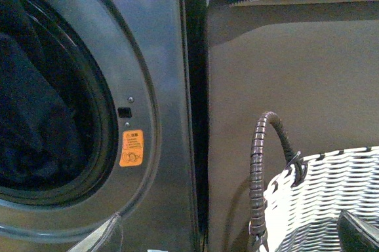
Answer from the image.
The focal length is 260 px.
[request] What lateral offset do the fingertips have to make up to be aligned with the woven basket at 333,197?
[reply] From here, 178 millimeters right.
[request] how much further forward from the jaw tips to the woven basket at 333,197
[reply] 219 millimeters along the approach axis.
